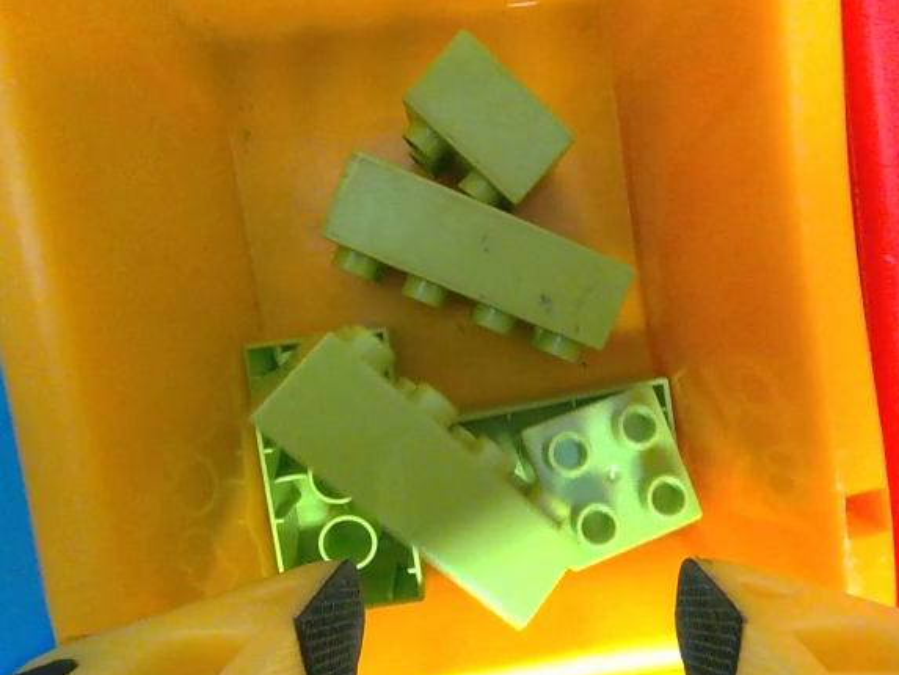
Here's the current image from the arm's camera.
In the direction the fingers point, how far is the yellow bin @ (182, 127) ahead of the jaws? In cm, please. around 6.1 centimetres
How far are the pincers' tips from the green brick @ (476, 116)? In cm, please. around 9.1 centimetres
sideways and vertical correction to aim the gripper at the yellow bin @ (182, 127)? In cm, please. 6.7 centimetres left, 6.2 centimetres up
